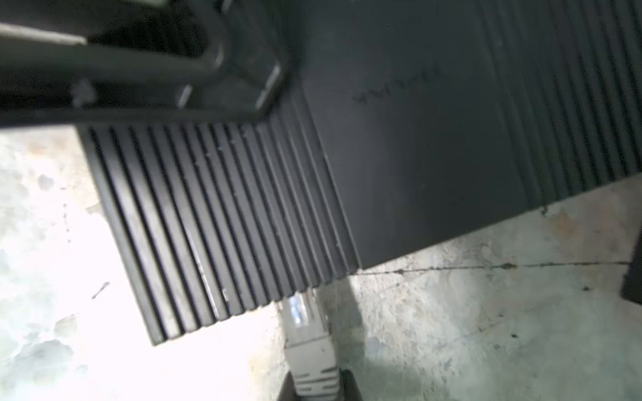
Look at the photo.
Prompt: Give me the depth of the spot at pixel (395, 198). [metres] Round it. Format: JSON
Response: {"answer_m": 0.07}

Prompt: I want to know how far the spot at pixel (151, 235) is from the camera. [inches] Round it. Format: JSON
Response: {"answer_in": 3}

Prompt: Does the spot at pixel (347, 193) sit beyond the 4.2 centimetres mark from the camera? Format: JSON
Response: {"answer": true}

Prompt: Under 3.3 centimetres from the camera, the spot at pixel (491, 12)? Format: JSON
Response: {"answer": false}

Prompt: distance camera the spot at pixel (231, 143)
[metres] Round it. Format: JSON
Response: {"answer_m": 0.07}

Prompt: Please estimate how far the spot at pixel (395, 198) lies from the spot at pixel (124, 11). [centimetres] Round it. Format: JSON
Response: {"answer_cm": 8}

